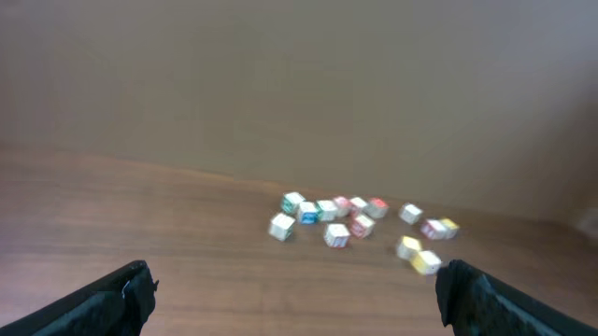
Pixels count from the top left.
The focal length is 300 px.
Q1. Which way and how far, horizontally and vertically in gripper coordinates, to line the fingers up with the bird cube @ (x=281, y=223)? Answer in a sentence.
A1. The sideways and vertical offset from the gripper's axis to the bird cube @ (x=281, y=223) is 33 mm to the left and 242 mm down.

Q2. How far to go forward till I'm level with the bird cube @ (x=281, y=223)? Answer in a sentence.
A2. For the fingertips to be even with the bird cube @ (x=281, y=223), the arm must advance 357 mm.

